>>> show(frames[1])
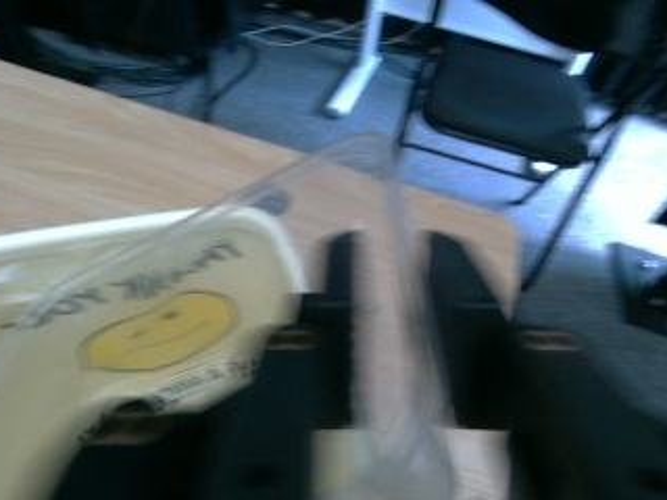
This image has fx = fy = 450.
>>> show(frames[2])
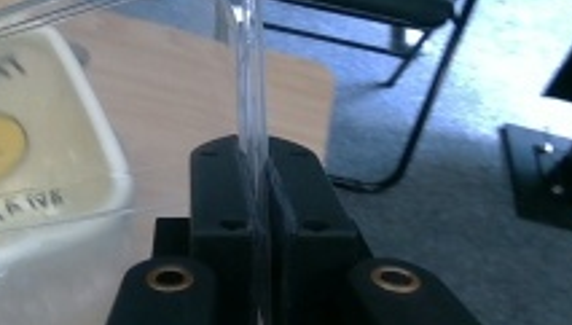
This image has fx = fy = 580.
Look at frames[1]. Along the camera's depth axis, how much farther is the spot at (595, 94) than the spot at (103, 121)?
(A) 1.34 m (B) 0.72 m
A
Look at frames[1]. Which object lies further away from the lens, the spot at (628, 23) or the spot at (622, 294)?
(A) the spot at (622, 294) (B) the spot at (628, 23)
A
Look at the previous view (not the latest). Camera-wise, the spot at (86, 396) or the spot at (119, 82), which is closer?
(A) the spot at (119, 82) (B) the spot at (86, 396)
B
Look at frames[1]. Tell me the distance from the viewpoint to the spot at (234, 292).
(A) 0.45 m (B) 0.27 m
B
